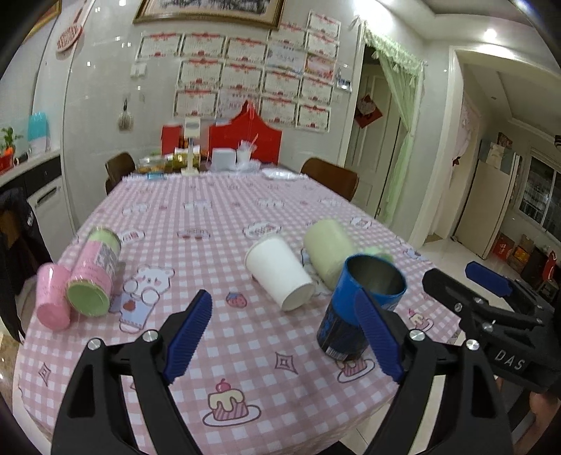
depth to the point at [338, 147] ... 158.0 centimeters
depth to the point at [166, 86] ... 91.3 centimeters
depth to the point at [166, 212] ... 47.7 centimeters
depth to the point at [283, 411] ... 15.4 centimeters
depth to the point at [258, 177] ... 87.4 centimeters
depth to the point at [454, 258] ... 214.3 centimeters
